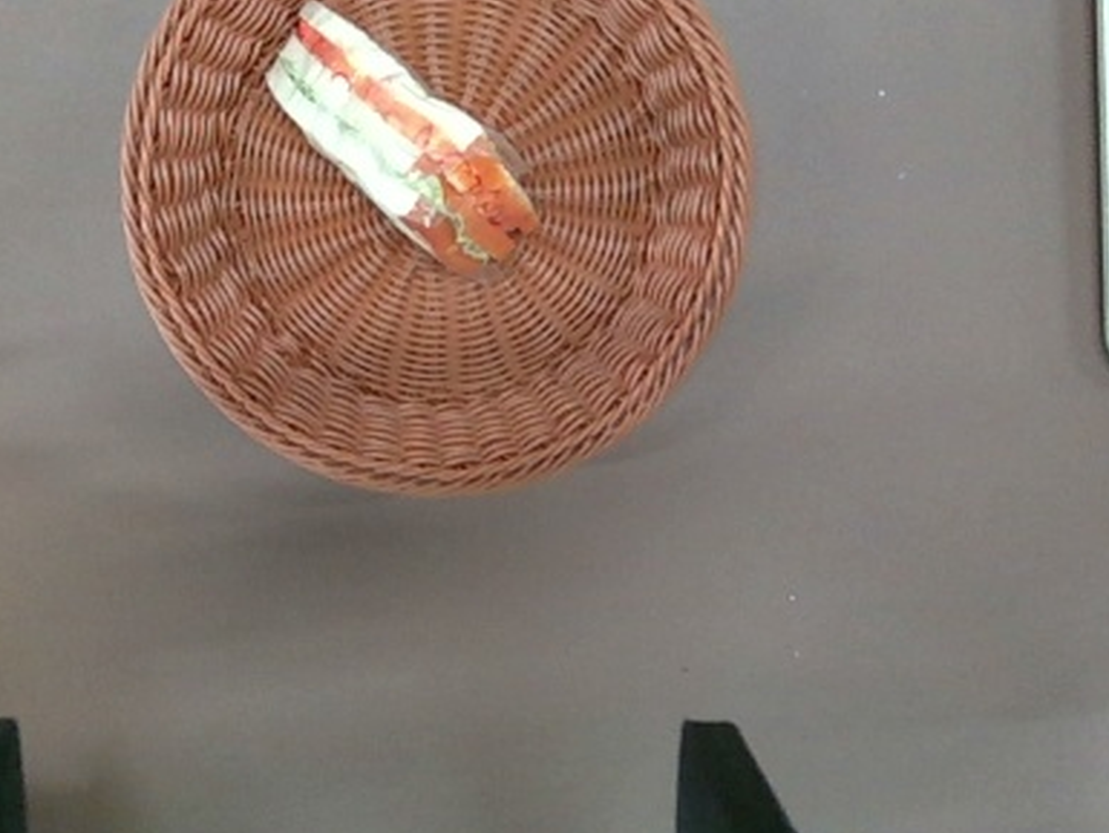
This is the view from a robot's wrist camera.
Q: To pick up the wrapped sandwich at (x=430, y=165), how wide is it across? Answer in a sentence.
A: The real width of the wrapped sandwich at (x=430, y=165) is roughly 0.050 metres.
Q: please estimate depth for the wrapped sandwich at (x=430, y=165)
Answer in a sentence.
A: The distance between the lens and the wrapped sandwich at (x=430, y=165) is 0.446 metres.
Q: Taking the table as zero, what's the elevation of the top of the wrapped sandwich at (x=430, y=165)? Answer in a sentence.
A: Measured up from the table, the highest point of the wrapped sandwich at (x=430, y=165) is at 0.133 metres.
